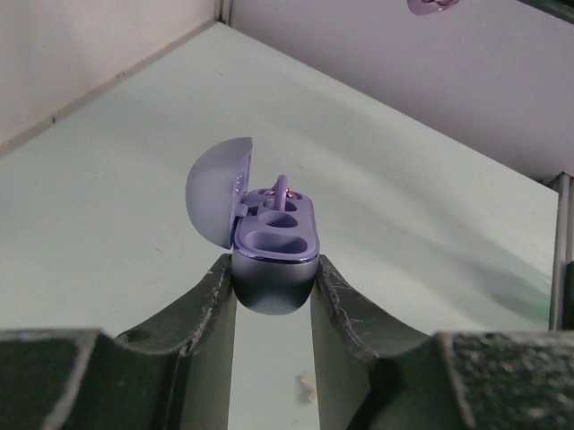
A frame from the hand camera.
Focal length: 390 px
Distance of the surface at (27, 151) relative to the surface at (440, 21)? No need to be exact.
65 centimetres.

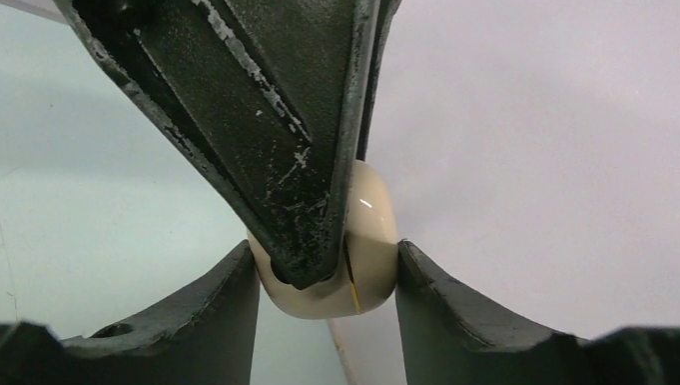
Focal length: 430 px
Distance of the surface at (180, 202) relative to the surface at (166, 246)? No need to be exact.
7 centimetres.

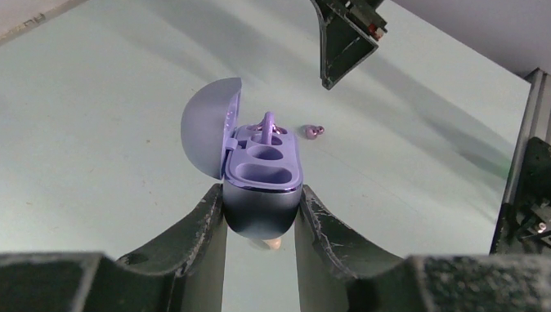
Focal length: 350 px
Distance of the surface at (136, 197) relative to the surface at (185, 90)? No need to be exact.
17 centimetres.

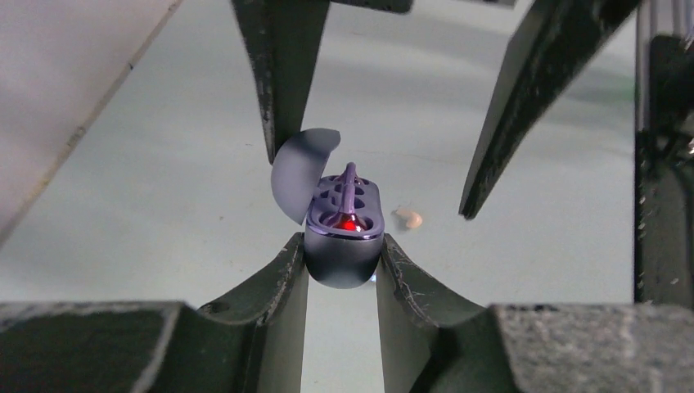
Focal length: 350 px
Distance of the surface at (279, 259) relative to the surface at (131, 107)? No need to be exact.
52 centimetres.

